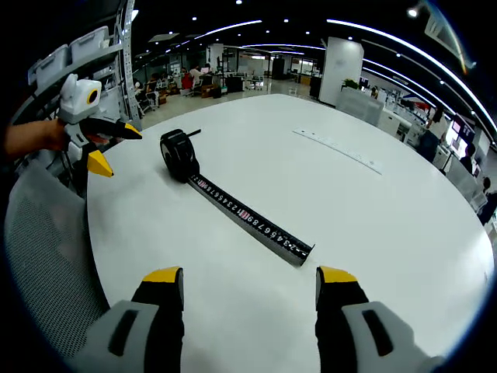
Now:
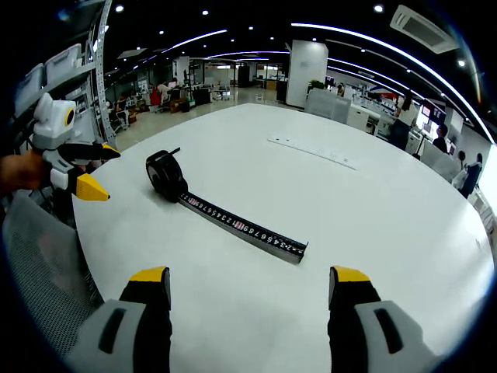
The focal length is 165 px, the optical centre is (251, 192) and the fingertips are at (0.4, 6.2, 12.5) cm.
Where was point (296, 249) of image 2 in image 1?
[300, 251]
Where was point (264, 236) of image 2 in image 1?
[268, 230]
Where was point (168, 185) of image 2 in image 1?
[179, 164]
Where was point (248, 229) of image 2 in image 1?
[253, 220]
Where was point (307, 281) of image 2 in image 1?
[307, 285]
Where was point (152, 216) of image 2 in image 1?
[161, 195]
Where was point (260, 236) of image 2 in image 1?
[264, 230]
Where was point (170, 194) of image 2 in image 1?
[180, 174]
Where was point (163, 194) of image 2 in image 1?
[173, 173]
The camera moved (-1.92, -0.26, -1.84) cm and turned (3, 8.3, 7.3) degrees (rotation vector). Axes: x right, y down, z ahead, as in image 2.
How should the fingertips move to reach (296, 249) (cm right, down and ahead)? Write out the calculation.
Same point in image 1: (300, 251)
Lens distortion: too large to triangulate
Depth by eye ≈ 20.4 cm
Right of the camera ≈ 6.0 cm
Down from the camera ≈ 7.6 cm
From the fingertips = (right, down, depth) − fingertips = (6.0, 7.6, 20.4) − (0.4, 6.2, 12.5) = (5.6, 1.4, 7.9) cm
Is that point where the fingertips would close? no
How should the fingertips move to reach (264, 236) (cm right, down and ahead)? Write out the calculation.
Same point in image 1: (268, 230)
Lens distortion: small
Without the rotation = (268, 230) rotated by (-3, -8.3, -7.3) degrees = (249, 238)
Disparity in x = 249 − 264 = -15 px
Pixels from centre = 249 − 251 = -2 px
Depth = (focal length × move right − pixels from centre × move ahead) / disparity = (165 × (-1.92) − (-2) × (-1.84)) / (-15) = (-316.8 − 3.68) / (-15) = -320.48 / (-15) = 21.4 cm
Right of the camera ≈ 1.8 cm
Down from the camera ≈ 5.9 cm
From the fingertips = (right, down, depth) − fingertips = (1.8, 5.9, 21.4) − (0.4, 6.2, 12.5) = (1.4, -0.3, 8.9) cm
Is that point where the fingertips would close? no
